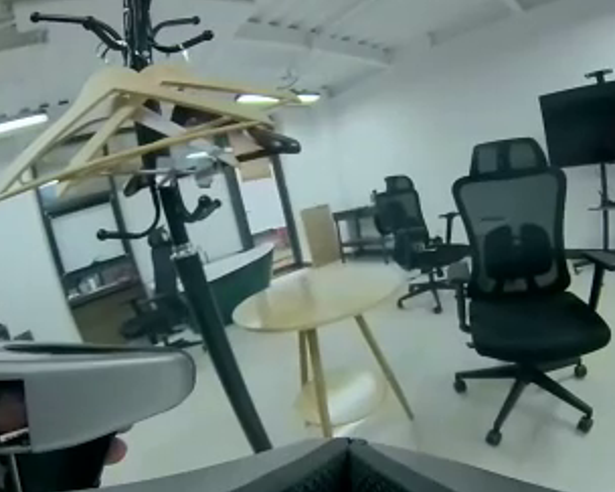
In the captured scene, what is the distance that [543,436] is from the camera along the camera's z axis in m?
1.080

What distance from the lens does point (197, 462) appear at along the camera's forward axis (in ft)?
6.182

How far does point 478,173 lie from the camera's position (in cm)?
146.2

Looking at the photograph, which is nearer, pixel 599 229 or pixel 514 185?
pixel 514 185

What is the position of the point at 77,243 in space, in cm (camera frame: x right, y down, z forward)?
(-447.3, -10.4, 537.9)

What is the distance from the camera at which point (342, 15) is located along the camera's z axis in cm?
421.4

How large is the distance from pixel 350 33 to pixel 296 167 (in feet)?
12.257

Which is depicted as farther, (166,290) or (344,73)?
(344,73)

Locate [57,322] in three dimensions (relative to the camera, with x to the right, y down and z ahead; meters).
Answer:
(-4.665, 1.323, 4.855)

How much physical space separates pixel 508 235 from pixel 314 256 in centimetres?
659.0

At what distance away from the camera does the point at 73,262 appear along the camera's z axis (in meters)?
5.292

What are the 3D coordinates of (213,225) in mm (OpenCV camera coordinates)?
(-2191, -483, 7145)

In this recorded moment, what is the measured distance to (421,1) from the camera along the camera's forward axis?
384.3cm

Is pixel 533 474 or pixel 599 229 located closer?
pixel 533 474

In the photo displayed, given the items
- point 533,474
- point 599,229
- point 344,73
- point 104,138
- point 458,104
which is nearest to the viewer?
point 104,138

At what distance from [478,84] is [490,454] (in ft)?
18.112

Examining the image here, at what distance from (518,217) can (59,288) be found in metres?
6.819

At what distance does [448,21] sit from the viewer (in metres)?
4.449

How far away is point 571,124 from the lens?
3.223m

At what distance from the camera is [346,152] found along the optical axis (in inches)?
296.98

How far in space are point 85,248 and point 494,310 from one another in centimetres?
670.1

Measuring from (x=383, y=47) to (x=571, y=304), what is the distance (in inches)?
246.64

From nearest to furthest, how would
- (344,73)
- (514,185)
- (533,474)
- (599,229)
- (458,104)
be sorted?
1. (533,474)
2. (514,185)
3. (599,229)
4. (458,104)
5. (344,73)
